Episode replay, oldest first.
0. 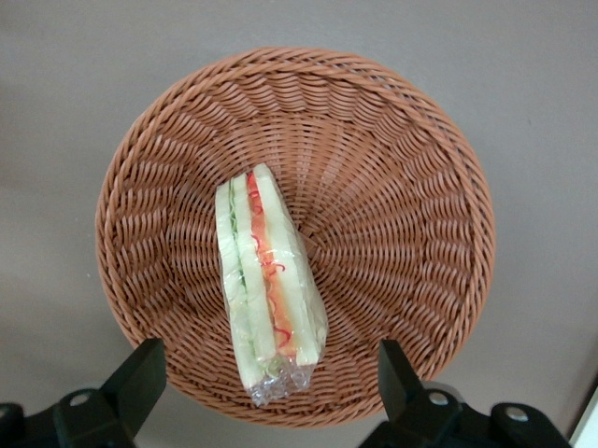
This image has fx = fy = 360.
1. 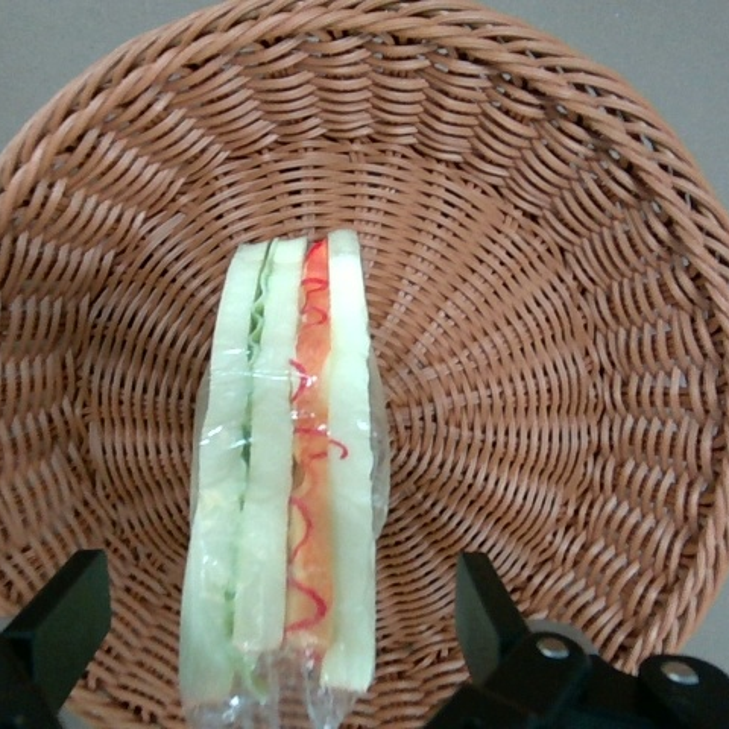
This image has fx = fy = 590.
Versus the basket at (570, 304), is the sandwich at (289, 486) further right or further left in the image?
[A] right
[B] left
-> [B]
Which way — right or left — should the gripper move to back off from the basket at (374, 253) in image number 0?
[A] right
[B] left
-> [B]
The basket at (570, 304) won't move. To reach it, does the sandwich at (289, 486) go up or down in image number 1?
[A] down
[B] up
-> [B]
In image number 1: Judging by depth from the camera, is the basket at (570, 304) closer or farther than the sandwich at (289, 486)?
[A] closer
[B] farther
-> [B]
